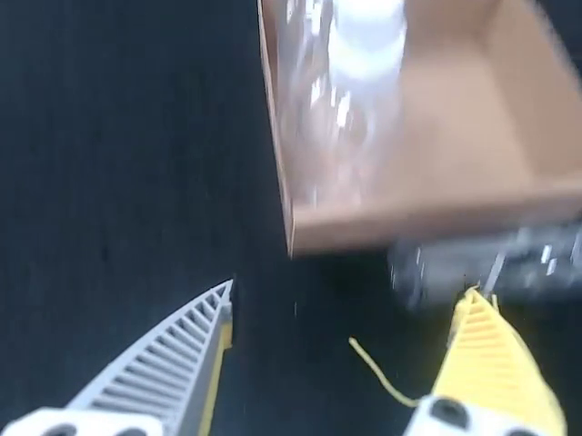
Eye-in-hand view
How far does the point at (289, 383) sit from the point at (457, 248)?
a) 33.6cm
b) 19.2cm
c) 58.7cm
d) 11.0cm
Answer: d
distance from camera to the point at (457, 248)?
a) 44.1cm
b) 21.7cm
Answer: b
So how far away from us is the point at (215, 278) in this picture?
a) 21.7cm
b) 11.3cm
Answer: a
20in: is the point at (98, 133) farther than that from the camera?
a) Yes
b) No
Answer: b
